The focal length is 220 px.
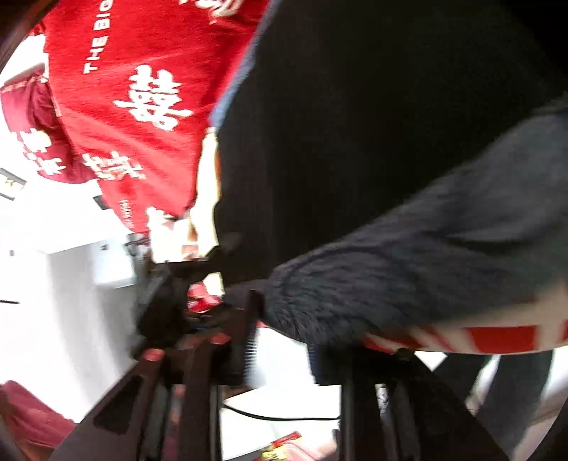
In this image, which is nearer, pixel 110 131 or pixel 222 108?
pixel 222 108

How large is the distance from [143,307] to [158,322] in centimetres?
2.4

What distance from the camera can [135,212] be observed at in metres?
1.106

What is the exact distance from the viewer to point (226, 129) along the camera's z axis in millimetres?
296

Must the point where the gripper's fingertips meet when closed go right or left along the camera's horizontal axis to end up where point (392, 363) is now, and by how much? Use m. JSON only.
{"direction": "right", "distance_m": 0.040}

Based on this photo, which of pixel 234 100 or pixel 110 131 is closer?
pixel 234 100

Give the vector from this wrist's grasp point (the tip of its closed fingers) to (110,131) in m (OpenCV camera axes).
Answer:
(-0.527, -0.376, 0.331)

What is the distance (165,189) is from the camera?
82.7 cm

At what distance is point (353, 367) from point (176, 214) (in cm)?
115.9

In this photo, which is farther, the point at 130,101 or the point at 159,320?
the point at 130,101

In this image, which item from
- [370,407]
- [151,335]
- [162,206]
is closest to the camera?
[370,407]

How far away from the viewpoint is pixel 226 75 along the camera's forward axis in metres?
0.370

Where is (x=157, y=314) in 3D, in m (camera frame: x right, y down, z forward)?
(-0.132, 0.080, 0.199)

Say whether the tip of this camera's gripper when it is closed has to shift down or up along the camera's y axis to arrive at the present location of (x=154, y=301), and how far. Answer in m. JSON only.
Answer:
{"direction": "down", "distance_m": 0.028}

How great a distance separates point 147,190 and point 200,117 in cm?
57.4

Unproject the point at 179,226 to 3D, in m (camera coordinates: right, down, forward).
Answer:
(-0.503, -0.071, 1.015)

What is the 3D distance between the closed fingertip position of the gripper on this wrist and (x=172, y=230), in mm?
1093

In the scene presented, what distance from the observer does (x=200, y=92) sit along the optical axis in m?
0.386

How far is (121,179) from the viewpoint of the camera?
76.2 centimetres

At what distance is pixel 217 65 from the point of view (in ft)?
1.072

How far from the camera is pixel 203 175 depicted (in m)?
0.558

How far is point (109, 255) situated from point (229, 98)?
4.227 m

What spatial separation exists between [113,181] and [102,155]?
242 millimetres

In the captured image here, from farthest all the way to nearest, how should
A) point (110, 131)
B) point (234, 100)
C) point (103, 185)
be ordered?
point (103, 185) > point (110, 131) > point (234, 100)

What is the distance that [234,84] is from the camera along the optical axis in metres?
0.279

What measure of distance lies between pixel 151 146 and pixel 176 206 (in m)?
0.451

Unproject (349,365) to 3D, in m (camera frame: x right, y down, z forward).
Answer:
(0.025, 0.044, 0.065)
